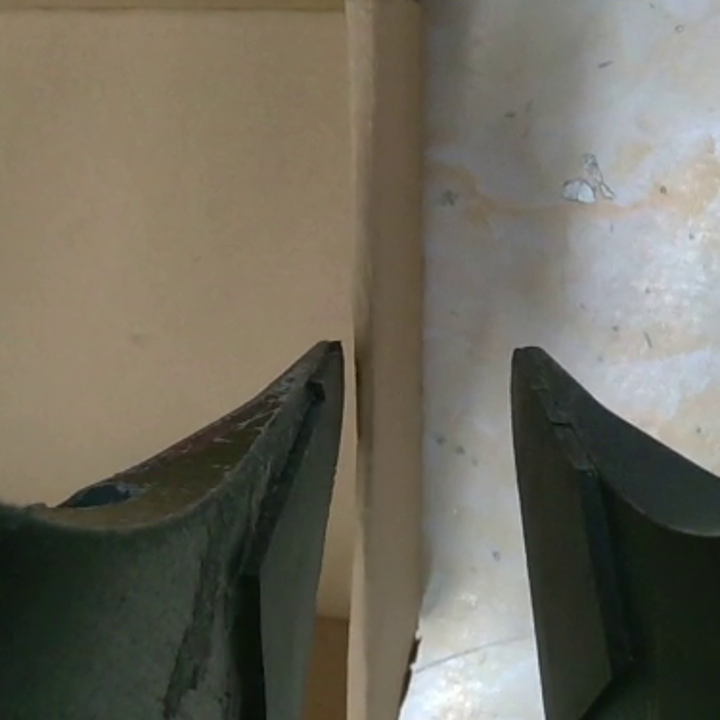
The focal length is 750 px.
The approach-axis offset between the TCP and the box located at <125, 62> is 0.083 m.
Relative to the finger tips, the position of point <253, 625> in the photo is lower.
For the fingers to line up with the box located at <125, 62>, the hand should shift 0.076 m left.
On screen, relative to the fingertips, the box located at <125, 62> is higher.
